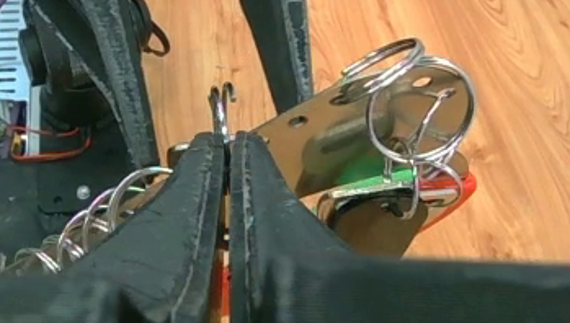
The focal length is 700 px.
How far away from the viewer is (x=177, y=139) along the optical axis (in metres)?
0.584

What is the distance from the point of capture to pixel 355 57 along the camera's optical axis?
66.1 centimetres

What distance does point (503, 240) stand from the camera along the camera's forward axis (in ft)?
1.929

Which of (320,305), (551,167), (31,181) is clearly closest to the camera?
(320,305)

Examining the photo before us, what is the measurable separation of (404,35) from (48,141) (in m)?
0.352

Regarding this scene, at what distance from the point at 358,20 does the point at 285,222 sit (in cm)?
61.3

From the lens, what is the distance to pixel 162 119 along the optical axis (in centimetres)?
59.1

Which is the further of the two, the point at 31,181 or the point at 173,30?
the point at 173,30

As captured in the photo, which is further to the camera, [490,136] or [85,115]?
[490,136]

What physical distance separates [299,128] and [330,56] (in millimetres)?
513

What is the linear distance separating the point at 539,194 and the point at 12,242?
1.404 ft

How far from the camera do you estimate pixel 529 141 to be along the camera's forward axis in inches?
25.38

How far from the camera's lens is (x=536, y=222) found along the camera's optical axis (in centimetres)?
60.2

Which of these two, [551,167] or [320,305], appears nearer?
[320,305]

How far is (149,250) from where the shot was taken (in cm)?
8.7

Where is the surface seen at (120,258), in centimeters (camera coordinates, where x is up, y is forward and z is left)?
(-1.1, 8.4, 2.0)

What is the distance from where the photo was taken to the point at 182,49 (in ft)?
2.076

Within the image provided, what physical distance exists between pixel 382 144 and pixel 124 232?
7.4 cm

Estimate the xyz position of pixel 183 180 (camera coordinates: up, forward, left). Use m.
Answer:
(-0.003, 0.115, 0.017)

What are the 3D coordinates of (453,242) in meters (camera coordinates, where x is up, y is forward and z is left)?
(-0.062, 0.580, -0.132)

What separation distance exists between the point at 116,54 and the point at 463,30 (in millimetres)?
595

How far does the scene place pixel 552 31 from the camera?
72.0 centimetres

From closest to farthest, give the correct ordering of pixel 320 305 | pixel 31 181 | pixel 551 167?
1. pixel 320 305
2. pixel 31 181
3. pixel 551 167
